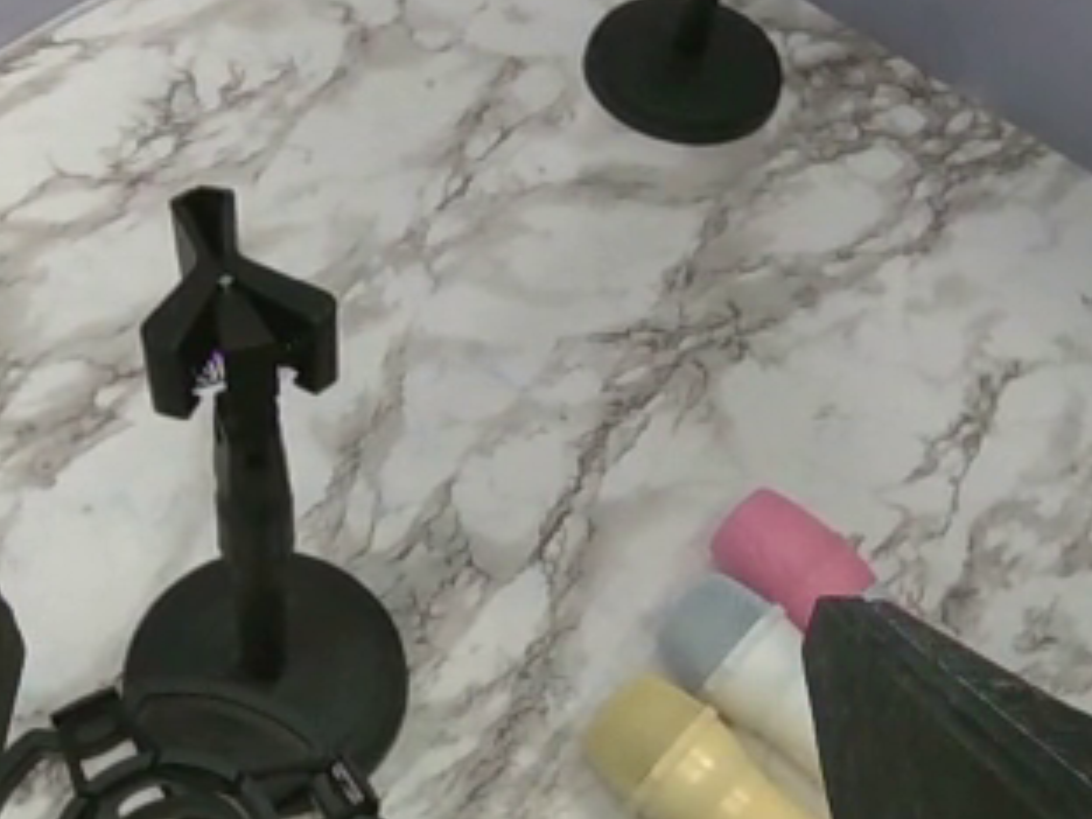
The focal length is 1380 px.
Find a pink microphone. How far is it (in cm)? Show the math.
Pixel: (775, 551)
Edge pixels: (763, 597), (821, 522)
Apparent size = sqrt((821 - 763)**2 + (597 - 522)**2) = 95 px
True size ~ 3.9 cm
Depth = focal length * true size / apparent size = 1380 * 3.9 / 95 = 56.7 cm
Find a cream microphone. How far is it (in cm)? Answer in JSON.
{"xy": [659, 743], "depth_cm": 49.3}
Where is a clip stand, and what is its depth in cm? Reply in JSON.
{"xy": [271, 621], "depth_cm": 48.8}
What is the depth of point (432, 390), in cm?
62.9
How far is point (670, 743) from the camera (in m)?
0.491
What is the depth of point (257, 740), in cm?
51.4
